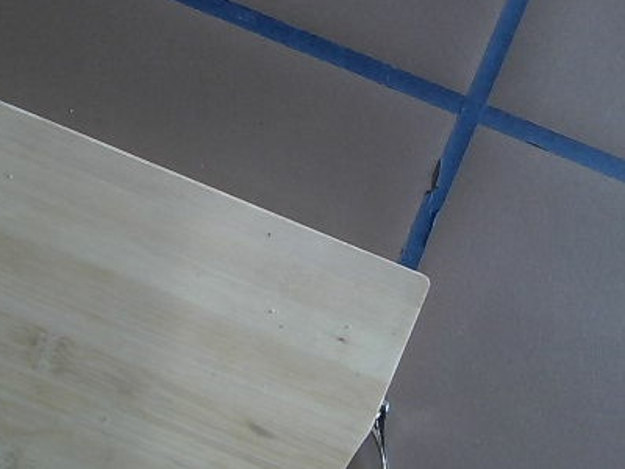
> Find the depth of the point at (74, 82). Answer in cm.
34.9 cm or so.
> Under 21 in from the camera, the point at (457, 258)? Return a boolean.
true
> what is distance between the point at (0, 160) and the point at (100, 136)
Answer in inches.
About 1.9 in.
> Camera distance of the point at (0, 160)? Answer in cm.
The point at (0, 160) sits about 33.6 cm away.
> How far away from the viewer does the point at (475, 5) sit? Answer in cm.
Roughly 36.9 cm from the viewpoint.
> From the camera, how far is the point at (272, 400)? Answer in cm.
The camera is 35.5 cm from the point at (272, 400).
